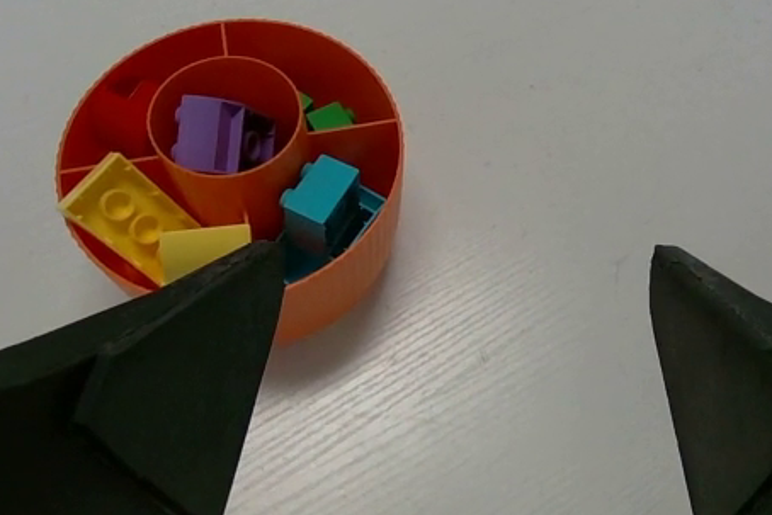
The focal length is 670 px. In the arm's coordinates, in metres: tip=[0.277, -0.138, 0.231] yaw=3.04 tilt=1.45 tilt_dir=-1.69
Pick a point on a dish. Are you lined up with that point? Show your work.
Dish: at (351, 264)
Spot straight below the gripper: (416, 447)
Error right in the picture ≈ -0.036 m
Error up in the picture ≈ 0.061 m
Picture right, in the arm's axes = (cos(yaw), sin(yaw)) = (cos(3.04), sin(3.04)) = (-0.995, 0.101)
Picture up, in the arm's axes = (-sin(yaw), cos(yaw)) = (-0.101, -0.995)
Move = error right × picture right + error up × picture up = -0.036 × (-0.995, 0.101) + 0.061 × (-0.101, -0.995) = (0.030, -0.064) m
New position = tip + move = (0.277, -0.138) + (0.030, -0.064) = (0.307, -0.202) m
Distance to move = √(0.030² + (-0.064)²) = 0.071 m
Lined up (within 0.02 m)? 0.071 ≥ 0.02, so no
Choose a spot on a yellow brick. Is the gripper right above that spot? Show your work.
Yellow brick: at (118, 206)
Spot straight below the gripper: (416, 447)
Error right in the picture ≈ -0.136 m
Error up in the picture ≈ 0.076 m
Picture right, in the arm's axes = (cos(yaw), sin(yaw)) = (cos(3.04), sin(3.04)) = (-0.995, 0.101)
Picture up, in the arm's axes = (-sin(yaw), cos(yaw)) = (-0.101, -0.995)
Move = error right × picture right + error up × picture up = -0.136 × (-0.995, 0.101) + 0.076 × (-0.101, -0.995) = (0.128, -0.089) m
New position = tip + move = (0.277, -0.138) + (0.128, -0.089) = (0.405, -0.227) m
Distance to move = √(0.128² + (-0.089)²) = 0.156 m
Lined up (within 0.02 m)? 0.156 ≥ 0.02, so no
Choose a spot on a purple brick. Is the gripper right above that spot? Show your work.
Purple brick: at (211, 130)
Spot straight below the gripper: (416, 447)
Error right in the picture ≈ -0.098 m
Error up in the picture ≈ 0.101 m
Picture right, in the arm's axes = (cos(yaw), sin(yaw)) = (cos(3.04), sin(3.04)) = (-0.995, 0.101)
Picture up, in the arm's axes = (-sin(yaw), cos(yaw)) = (-0.101, -0.995)
Move = error right × picture right + error up × picture up = -0.098 × (-0.995, 0.101) + 0.101 × (-0.101, -0.995) = (0.087, -0.110) m
New position = tip + move = (0.277, -0.138) + (0.087, -0.110) = (0.364, -0.248) m
Distance to move = √(0.087² + (-0.110)²) = 0.140 m
Lined up (within 0.02 m)? 0.140 ≥ 0.02, so no
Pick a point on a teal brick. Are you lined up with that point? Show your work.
Teal brick: at (318, 201)
Spot straight below the gripper: (416, 447)
Error right in the picture ≈ -0.051 m
Error up in the picture ≈ 0.077 m
Picture right, in the arm's axes = (cos(yaw), sin(yaw)) = (cos(3.04), sin(3.04)) = (-0.995, 0.101)
Picture up, in the arm's axes = (-sin(yaw), cos(yaw)) = (-0.101, -0.995)
Move = error right × picture right + error up × picture up = -0.051 × (-0.995, 0.101) + 0.077 × (-0.101, -0.995) = (0.043, -0.082) m
New position = tip + move = (0.277, -0.138) + (0.043, -0.082) = (0.320, -0.220) m
Distance to move = √(0.043² + (-0.082)²) = 0.093 m
Lined up (within 0.02 m)? 0.093 ≥ 0.02, so no
